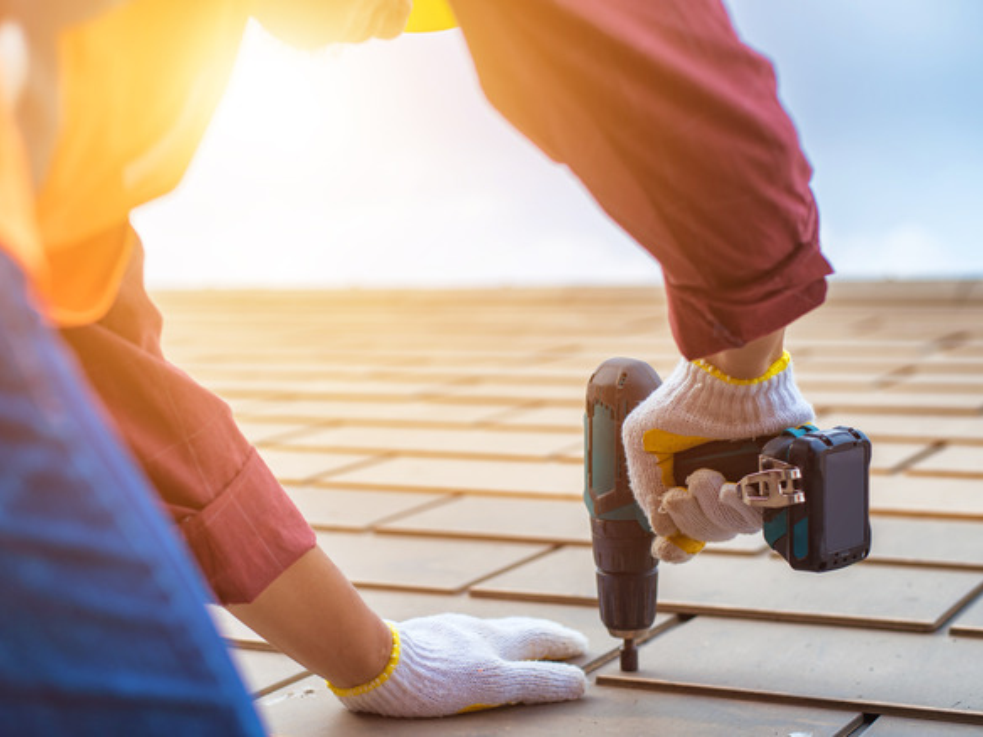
Range to the white work glove seen at (x=470, y=665), in cm? Number only.
147
How far from the camera would you say the drill battery pack is, in cm? Number only.
136
Find out if the cordless drill seen at (x=761, y=473) is farther than 200 centimetres from the camera
no
Please report the distance between the lens and the spot at pixel (x=573, y=7). (in cm) Number only.
114
What is the Euclidean distance between the drill battery pack seen at (x=800, y=490) and the white work glove seen at (x=470, y=665), in cm? Number only.
28
Q: distance between the cordless drill seen at (x=761, y=473) and the black drill housing seen at (x=616, y=503), in cm? Number only.
15
